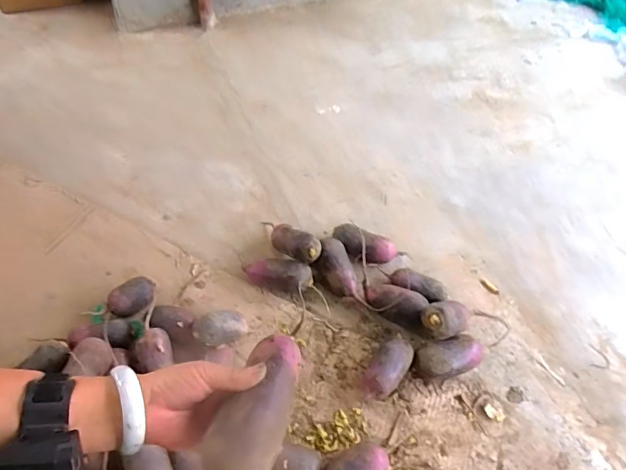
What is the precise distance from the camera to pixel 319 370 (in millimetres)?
789

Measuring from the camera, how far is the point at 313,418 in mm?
735

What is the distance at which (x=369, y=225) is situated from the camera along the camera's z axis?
1.030 m

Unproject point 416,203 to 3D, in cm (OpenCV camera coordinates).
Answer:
(24.0, -7.5, 108.0)

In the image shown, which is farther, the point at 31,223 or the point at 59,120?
the point at 59,120

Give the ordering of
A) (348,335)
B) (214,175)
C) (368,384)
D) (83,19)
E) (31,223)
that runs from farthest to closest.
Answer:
(83,19)
(214,175)
(31,223)
(348,335)
(368,384)

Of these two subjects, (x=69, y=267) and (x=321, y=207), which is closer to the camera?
(x=69, y=267)

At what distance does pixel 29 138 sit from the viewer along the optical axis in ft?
4.336

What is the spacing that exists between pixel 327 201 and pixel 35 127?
3.334 feet

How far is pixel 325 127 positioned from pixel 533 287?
62.4cm

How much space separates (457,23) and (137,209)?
1248 mm

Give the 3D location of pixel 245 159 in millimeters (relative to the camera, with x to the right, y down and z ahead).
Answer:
(-179, -195, 1120)

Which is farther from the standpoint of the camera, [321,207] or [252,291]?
[321,207]

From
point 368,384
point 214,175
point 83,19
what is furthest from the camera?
point 83,19

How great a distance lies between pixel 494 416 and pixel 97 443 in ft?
2.144

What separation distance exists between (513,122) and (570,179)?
229 mm

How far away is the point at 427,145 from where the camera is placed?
1.203 meters

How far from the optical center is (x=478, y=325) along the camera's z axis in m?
0.887

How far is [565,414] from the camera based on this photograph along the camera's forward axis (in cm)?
80.4

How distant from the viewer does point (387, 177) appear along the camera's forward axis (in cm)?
112.6

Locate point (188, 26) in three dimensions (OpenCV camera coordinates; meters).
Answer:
(-0.480, -0.801, 1.622)

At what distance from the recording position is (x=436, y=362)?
75.3 centimetres

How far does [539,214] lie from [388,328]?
1.567 ft
